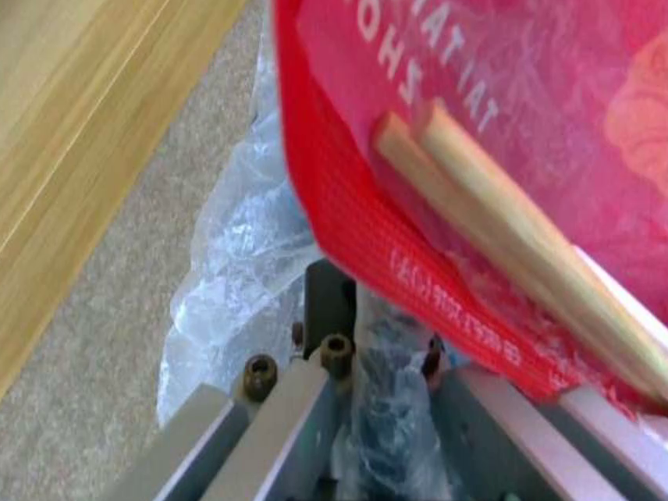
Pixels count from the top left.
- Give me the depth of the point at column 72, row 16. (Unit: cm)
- 38.1 centimetres
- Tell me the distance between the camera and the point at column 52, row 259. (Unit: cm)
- 36.1 centimetres
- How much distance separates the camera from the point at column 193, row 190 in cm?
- 41.8 centimetres
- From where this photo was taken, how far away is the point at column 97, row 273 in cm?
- 39.2 centimetres
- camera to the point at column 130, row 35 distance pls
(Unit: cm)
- 37.6 centimetres
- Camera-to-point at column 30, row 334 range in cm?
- 36.0 centimetres
